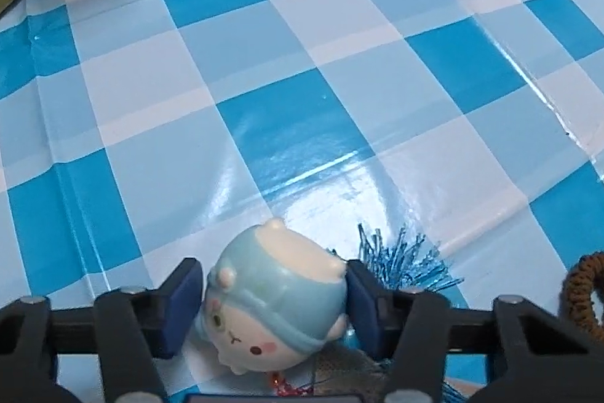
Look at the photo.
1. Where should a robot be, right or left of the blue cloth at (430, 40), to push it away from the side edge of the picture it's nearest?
right
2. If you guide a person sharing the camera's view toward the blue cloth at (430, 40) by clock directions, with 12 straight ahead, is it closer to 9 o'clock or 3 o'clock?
3 o'clock
